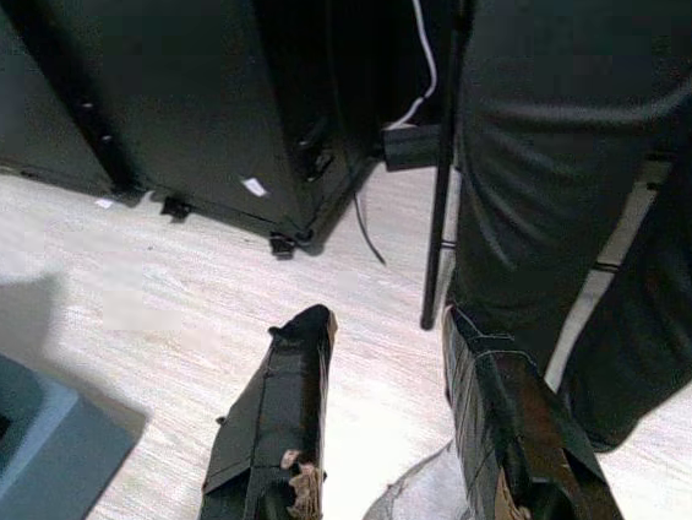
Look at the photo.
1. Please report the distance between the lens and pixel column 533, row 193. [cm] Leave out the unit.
31.6
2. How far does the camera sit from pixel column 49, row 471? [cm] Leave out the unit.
64.3
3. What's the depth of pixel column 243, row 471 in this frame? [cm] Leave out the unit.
6.3
